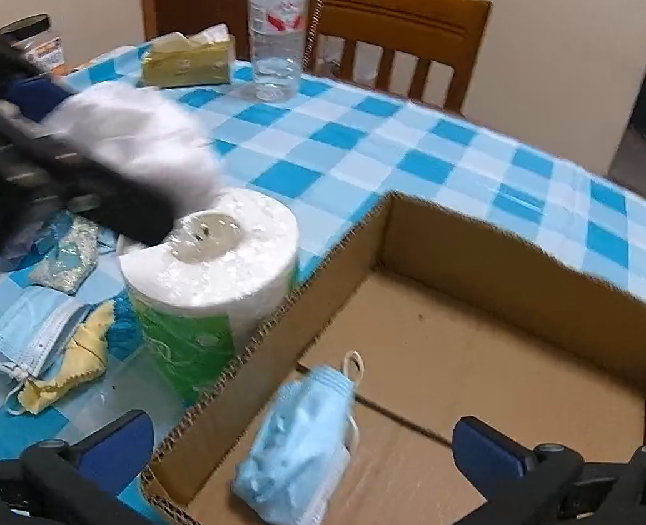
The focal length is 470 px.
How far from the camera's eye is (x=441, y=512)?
220 mm

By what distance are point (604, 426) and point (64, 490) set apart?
31.3 cm

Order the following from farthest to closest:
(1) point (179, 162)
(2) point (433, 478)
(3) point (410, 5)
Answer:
(3) point (410, 5)
(2) point (433, 478)
(1) point (179, 162)

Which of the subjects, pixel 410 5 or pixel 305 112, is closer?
pixel 305 112

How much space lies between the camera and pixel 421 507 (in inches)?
8.76

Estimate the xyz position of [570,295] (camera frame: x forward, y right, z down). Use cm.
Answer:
(28.4, 16.7, 1.9)

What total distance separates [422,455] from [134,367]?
19.4cm

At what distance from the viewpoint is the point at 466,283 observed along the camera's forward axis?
326 millimetres

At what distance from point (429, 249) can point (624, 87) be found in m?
1.85

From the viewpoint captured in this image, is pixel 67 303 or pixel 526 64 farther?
pixel 526 64

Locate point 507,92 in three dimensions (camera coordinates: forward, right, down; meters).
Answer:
(1.859, 0.812, -0.765)

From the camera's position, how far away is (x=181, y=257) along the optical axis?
0.762ft

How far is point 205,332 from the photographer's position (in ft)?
0.73

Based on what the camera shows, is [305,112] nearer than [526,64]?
Yes

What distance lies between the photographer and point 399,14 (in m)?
0.85

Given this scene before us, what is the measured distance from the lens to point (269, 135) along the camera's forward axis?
1.730ft

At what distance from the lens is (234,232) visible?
0.25 meters

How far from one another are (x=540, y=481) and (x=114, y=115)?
15.9 centimetres

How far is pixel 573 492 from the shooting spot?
8.1cm

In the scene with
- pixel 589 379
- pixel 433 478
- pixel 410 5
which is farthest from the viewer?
pixel 410 5

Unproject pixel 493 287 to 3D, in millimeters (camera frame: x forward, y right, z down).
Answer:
(315, 120, 16)

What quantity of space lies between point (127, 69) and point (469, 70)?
62.6 cm

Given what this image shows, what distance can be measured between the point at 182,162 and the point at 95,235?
28.2 centimetres
